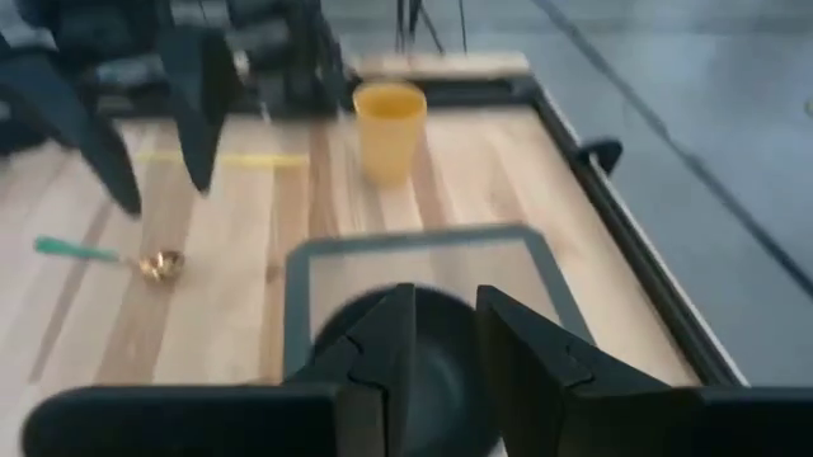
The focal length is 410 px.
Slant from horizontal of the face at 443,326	70 deg
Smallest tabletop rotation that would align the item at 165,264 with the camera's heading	90 deg
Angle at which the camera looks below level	48 deg
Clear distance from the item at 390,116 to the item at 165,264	21.7 cm
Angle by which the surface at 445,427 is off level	44 deg
